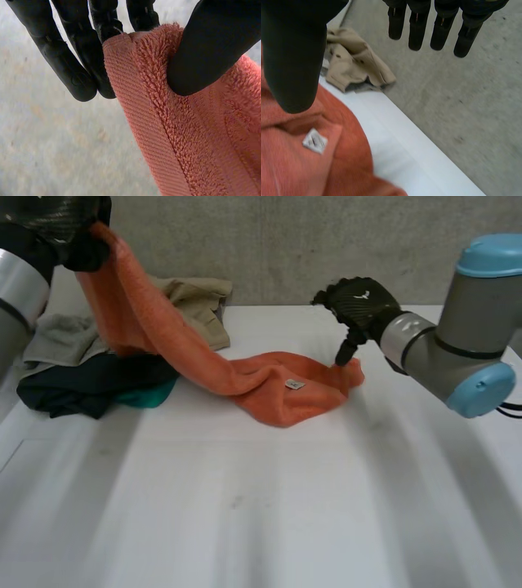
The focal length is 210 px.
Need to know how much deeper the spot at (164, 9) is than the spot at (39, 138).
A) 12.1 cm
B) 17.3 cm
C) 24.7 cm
A)
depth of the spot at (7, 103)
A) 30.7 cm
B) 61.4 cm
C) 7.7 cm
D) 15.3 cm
B)
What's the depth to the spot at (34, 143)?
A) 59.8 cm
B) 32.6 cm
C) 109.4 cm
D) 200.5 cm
A)
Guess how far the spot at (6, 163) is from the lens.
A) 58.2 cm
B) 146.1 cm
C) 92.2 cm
A)
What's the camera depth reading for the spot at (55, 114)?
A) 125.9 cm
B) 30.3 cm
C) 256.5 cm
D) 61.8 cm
D)
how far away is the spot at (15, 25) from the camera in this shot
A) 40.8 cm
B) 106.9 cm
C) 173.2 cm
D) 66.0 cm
D)
